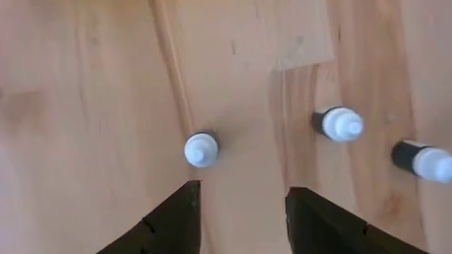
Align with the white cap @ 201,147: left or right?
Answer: left
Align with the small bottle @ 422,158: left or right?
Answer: right
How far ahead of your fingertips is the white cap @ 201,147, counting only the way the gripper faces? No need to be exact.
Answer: 0.05m
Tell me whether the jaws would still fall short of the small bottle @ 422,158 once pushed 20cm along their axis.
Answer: no
